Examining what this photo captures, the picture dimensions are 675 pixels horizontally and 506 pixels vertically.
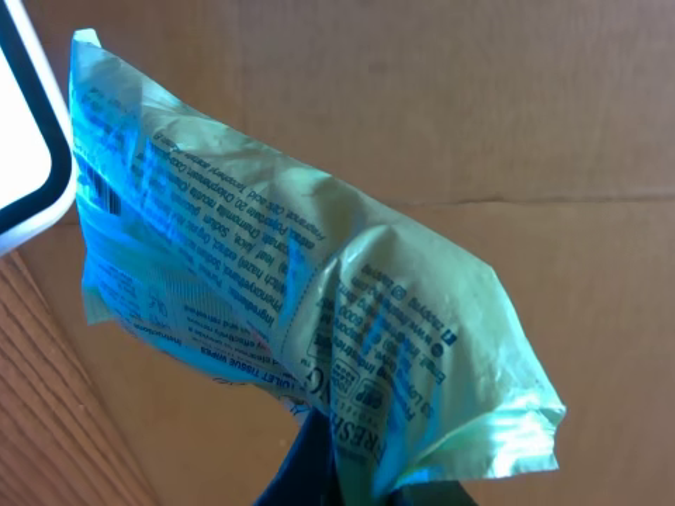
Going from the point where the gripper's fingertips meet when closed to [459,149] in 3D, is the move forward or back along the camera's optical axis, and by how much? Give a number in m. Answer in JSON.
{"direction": "forward", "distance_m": 0.113}

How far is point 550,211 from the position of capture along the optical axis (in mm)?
223

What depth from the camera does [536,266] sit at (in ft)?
0.793

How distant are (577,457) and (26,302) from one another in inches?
14.87

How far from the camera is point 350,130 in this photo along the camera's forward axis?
20.6 centimetres

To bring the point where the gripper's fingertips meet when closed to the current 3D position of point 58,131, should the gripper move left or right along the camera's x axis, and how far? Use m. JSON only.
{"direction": "left", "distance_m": 0.092}

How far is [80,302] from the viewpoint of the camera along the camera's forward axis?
0.270m

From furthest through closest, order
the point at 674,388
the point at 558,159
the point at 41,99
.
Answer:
1. the point at 674,388
2. the point at 558,159
3. the point at 41,99

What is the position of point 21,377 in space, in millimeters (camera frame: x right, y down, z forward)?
(-160, 63, 239)

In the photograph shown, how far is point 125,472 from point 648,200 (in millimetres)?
364

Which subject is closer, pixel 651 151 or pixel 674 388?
pixel 651 151

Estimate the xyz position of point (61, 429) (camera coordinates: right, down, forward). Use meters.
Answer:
(-0.155, 0.099, 0.264)

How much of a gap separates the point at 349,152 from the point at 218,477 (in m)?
0.288

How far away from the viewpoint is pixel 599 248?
0.766 feet

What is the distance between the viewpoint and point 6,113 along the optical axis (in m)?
0.131

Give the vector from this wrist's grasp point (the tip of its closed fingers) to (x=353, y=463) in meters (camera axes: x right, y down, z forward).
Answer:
(-0.003, -0.004, -0.030)

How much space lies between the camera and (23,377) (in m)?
0.240

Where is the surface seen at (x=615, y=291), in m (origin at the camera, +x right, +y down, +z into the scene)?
(0.158, 0.022, 0.249)

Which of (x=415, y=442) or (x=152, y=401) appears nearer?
(x=415, y=442)

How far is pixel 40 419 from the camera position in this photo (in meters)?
0.250

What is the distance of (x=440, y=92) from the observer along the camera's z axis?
0.195 m

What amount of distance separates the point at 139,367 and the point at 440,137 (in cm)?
23.1

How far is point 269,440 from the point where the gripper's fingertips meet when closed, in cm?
26.8

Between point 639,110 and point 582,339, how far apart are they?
5.51 inches

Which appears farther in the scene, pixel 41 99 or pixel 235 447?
pixel 235 447

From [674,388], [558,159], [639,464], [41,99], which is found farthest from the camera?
[639,464]

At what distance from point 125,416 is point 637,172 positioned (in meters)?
0.342
